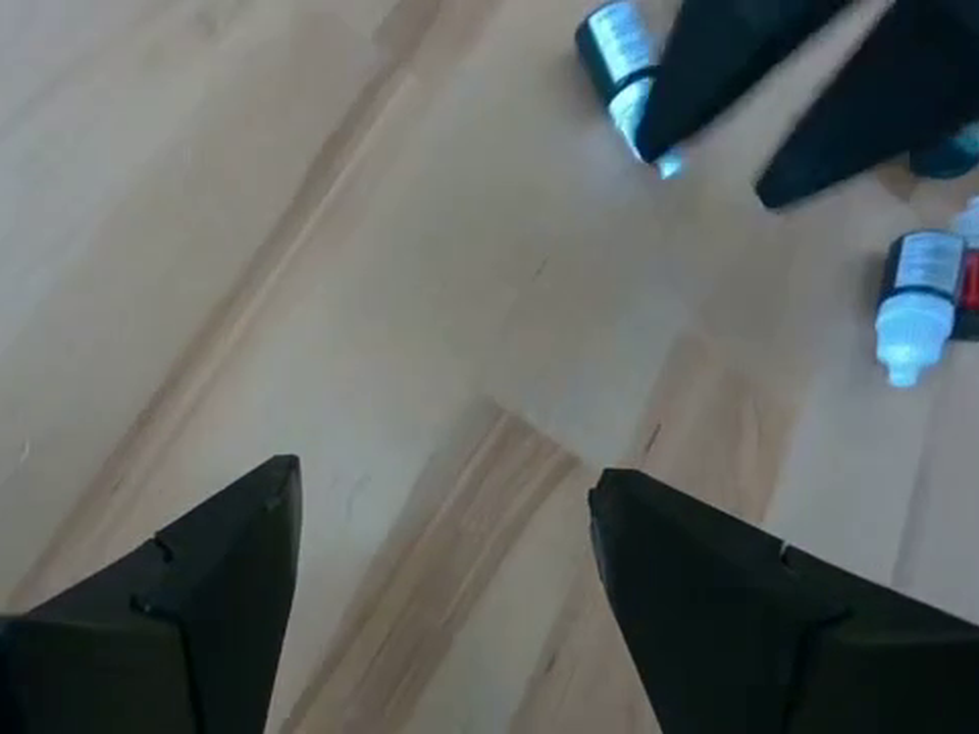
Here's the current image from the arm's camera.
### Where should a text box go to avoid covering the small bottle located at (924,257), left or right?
left

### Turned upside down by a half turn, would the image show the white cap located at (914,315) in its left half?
yes

